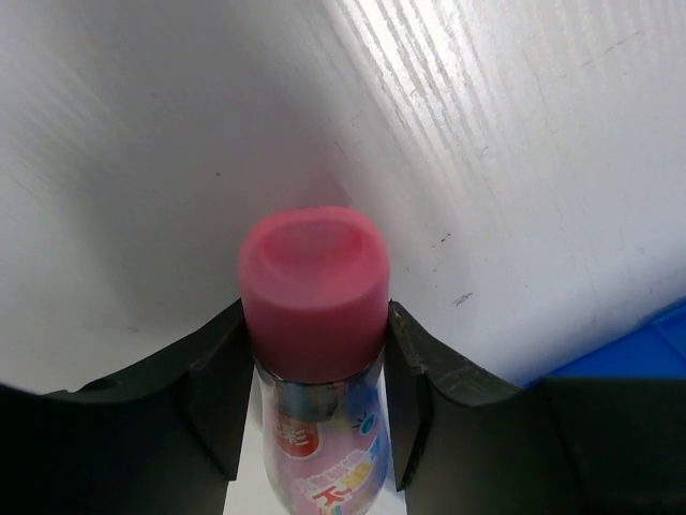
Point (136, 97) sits 4.4 inches from the camera.
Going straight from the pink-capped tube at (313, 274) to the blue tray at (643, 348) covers 6.2 inches.
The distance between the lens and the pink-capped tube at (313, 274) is 4.6 inches.
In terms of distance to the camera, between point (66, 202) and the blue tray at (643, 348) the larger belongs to the blue tray at (643, 348).
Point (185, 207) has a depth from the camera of 5.2 inches.
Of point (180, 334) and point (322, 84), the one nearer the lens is point (322, 84).
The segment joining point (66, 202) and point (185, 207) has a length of 1.4 inches.
